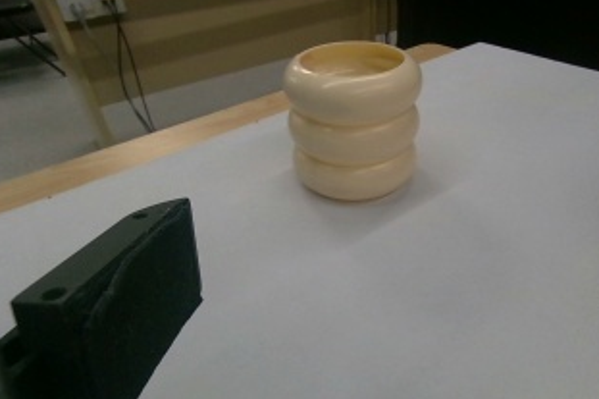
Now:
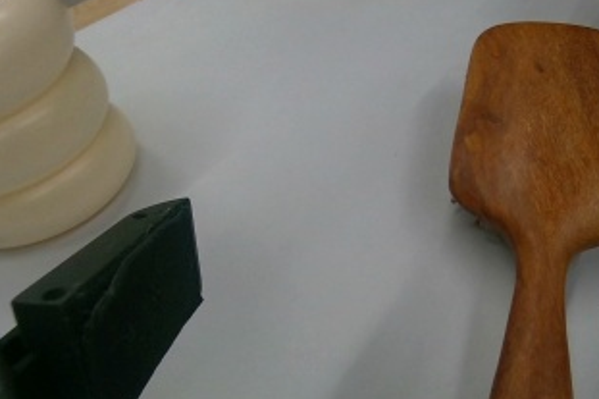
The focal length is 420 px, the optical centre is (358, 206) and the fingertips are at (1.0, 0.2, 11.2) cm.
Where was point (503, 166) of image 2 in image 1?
out of view
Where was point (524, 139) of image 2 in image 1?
out of view
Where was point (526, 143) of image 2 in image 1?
out of view
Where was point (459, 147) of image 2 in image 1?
out of view
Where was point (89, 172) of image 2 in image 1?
[389, 169]
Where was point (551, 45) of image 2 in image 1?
out of view
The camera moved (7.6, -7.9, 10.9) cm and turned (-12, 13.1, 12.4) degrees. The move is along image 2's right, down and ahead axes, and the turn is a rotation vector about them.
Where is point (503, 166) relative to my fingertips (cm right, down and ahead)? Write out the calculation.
In image 1: out of view, so can't triangulate
Estimated depth ≈ 17.7 cm
Right of the camera = (x − centre x) × depth / focal length = (503 − 358) × 17.7 / 420 = 6.1 cm
Down from the camera = (y − centre y) × depth / focal length = (166 − 206) × 17.7 / 420 = -1.7 cm
Offset = (right, down, depth) − fingertips = (6.1, -1.7, 17.7) − (1.0, 0.2, 11.2) = (5.1, -1.9, 6.5) cm
Would the fingertips close on that exact spot? no
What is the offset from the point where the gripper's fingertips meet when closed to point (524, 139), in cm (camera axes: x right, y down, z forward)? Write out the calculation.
In image 1: out of view, so can't triangulate
Estimated depth ≈ 18.1 cm
Right of the camera = (x − centre x) × depth / focal length = (524 − 358) × 18.1 / 420 = 7.2 cm
Down from the camera = (y − centre y) × depth / focal length = (139 − 206) × 18.1 / 420 = -2.9 cm
Offset = (right, down, depth) − fingertips = (7.2, -2.9, 18.1) − (1.0, 0.2, 11.2) = (6.2, -3.1, 6.9) cm
Would the fingertips close on that exact spot? no
